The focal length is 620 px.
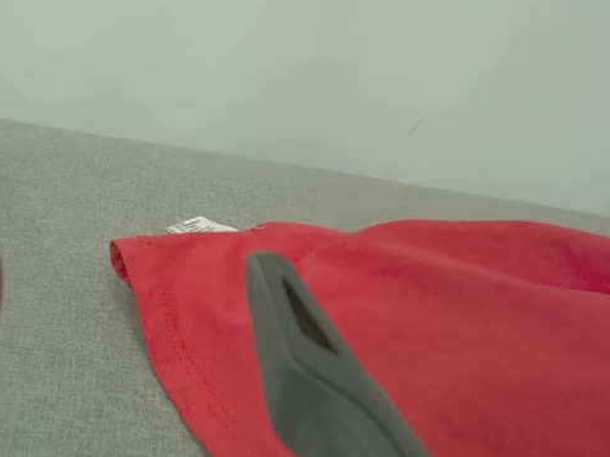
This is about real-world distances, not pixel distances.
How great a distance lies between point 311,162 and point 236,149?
74 millimetres

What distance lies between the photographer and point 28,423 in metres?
0.188

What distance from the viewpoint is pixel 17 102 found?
20.83 inches

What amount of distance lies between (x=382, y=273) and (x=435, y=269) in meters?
0.020

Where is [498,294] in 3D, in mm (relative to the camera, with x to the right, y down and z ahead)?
(71, 26, 272)

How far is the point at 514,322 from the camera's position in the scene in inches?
10.50

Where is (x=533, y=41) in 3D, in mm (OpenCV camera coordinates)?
(195, -168, 622)

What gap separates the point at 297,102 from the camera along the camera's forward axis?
1.960 feet

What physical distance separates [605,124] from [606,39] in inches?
3.26

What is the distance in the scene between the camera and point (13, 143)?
1.157 feet

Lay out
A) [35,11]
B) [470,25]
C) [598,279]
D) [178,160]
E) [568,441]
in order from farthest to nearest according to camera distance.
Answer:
[470,25], [35,11], [178,160], [598,279], [568,441]

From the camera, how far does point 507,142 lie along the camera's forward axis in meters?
0.668

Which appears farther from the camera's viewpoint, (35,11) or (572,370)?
(35,11)

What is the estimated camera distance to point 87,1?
0.505 metres

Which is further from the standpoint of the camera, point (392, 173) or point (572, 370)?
point (392, 173)

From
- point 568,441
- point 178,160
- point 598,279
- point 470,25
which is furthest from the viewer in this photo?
point 470,25

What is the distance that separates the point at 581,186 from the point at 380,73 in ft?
0.807

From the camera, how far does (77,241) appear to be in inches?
10.87

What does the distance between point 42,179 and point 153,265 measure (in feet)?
0.376

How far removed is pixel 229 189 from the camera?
0.377 metres

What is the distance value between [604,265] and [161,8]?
38.3cm

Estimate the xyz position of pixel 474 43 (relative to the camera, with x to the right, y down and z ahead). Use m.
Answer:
(0.144, -0.165, 0.610)

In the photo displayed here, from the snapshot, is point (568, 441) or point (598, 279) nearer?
point (568, 441)
